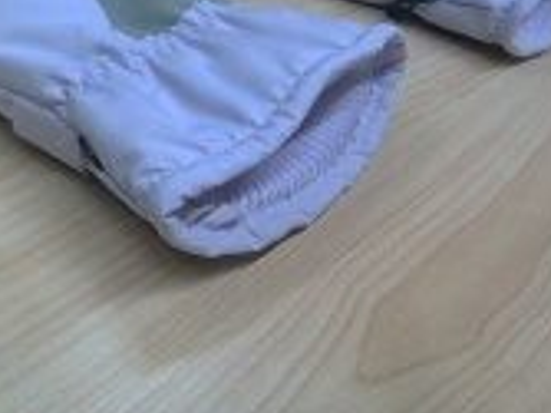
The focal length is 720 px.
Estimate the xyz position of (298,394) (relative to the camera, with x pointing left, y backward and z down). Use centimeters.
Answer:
(-0.4, -16.1, 4.0)

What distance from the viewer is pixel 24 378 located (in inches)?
5.88

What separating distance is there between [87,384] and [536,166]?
164 millimetres

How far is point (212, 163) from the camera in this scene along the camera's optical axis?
16.9cm

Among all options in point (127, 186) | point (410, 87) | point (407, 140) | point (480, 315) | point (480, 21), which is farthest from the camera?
point (480, 21)

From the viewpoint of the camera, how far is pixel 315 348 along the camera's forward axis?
0.17m

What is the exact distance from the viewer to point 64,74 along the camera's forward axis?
18.8 centimetres

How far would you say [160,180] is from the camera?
163 mm

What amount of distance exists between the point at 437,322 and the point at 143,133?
0.09 metres

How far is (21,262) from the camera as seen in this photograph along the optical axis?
174 mm

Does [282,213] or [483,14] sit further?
[483,14]

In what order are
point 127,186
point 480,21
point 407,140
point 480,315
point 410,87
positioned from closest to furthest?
point 127,186, point 480,315, point 407,140, point 410,87, point 480,21

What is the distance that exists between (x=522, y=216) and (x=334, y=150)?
6.0 centimetres

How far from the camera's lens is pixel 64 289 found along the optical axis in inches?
6.73

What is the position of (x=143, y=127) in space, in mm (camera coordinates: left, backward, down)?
(33, -174, -20)

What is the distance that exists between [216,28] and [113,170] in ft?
0.19

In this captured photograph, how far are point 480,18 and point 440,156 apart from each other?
0.09 m

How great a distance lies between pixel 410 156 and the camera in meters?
0.24

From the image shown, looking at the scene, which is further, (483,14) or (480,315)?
(483,14)

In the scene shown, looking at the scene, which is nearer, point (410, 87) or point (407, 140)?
point (407, 140)

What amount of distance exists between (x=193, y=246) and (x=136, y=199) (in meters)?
0.02

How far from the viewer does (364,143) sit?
22.1cm

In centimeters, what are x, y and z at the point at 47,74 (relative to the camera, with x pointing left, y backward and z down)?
(6.3, -18.9, -3.6)
